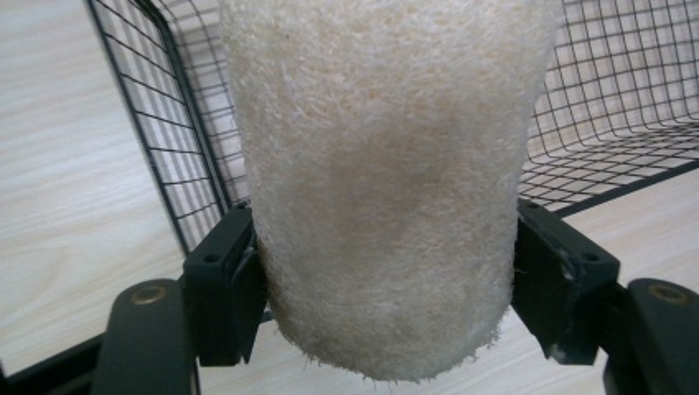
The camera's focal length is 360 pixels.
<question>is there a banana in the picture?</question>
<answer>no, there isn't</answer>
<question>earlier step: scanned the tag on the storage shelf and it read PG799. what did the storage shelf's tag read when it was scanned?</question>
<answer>the shelf's tag read PG799.</answer>
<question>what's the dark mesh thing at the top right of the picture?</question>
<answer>a wire basket</answer>
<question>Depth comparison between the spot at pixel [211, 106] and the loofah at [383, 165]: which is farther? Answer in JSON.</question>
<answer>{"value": "spot at pixel [211, 106]"}</answer>
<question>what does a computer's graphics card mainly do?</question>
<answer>it mainly handles drawing images and video for the screen.</answer>
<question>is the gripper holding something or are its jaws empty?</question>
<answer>the gripper is holding something between its jaws.</answer>
